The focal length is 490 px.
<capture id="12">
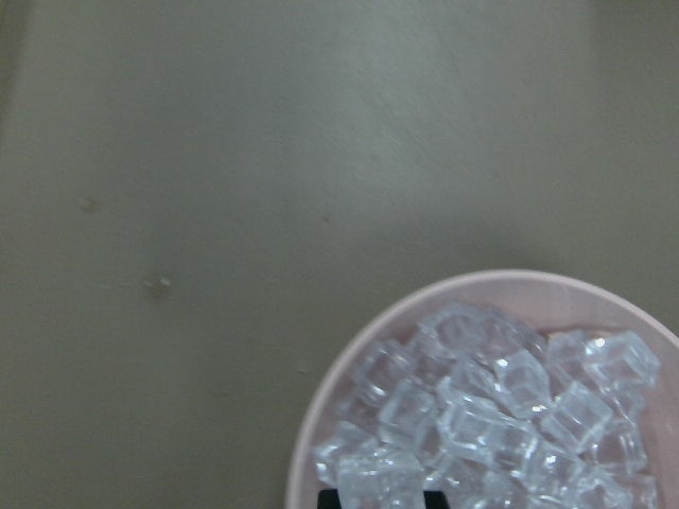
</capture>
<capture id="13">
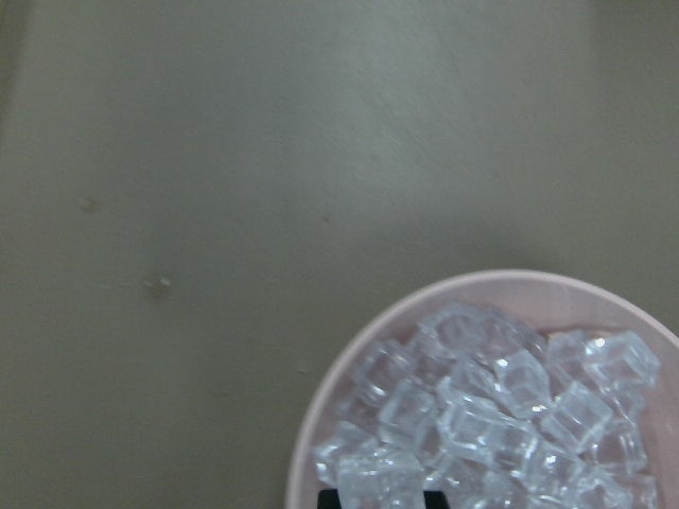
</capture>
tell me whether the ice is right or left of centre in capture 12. right
